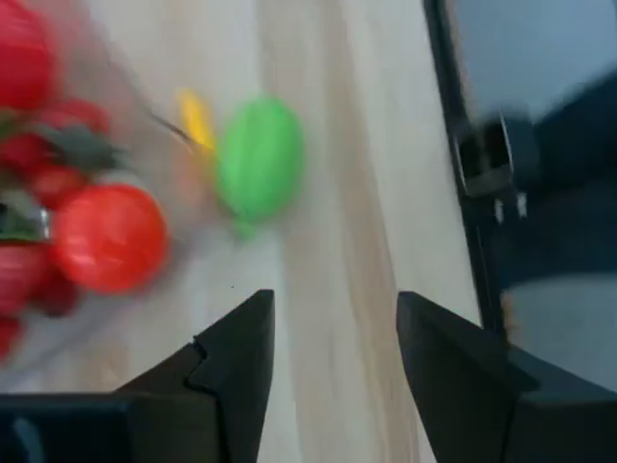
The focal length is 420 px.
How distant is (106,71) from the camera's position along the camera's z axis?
24.9 centimetres

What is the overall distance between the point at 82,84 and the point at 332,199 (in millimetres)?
168

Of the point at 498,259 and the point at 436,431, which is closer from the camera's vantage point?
the point at 436,431

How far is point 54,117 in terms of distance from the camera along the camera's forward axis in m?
0.21

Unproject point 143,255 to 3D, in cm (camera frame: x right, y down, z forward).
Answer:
(-7.9, 1.1, 19.6)

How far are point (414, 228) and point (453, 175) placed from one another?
0.06 meters

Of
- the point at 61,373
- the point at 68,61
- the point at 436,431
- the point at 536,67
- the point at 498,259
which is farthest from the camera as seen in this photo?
the point at 536,67

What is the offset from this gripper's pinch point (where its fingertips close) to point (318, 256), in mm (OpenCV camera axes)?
(-2, -4, 160)

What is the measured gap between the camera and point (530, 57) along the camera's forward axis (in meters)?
1.54

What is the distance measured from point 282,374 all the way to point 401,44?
26.0cm

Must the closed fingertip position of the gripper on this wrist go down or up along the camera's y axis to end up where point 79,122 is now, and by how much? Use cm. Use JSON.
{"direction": "up", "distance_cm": 7.5}

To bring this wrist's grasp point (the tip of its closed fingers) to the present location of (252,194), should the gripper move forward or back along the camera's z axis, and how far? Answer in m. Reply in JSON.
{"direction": "forward", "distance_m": 0.116}

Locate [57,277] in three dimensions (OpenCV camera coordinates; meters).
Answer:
(-0.121, 0.022, 0.195)

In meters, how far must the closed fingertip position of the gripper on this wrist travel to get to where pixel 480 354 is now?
0.04

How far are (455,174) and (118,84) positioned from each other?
24.0cm

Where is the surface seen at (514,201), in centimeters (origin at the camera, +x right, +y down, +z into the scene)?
(13.8, -2.0, 28.0)

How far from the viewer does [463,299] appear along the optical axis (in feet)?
0.98

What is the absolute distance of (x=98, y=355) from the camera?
218 millimetres

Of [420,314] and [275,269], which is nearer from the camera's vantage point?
[420,314]

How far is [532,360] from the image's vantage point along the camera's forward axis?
69 millimetres

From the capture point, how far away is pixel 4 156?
199 mm

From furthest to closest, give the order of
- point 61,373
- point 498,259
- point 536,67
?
point 536,67
point 498,259
point 61,373

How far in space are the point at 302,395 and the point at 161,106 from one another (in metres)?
0.20

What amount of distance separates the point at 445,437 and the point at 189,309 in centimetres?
18.4

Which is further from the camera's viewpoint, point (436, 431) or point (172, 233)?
point (172, 233)

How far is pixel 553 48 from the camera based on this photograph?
1.58 m

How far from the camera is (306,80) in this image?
293mm
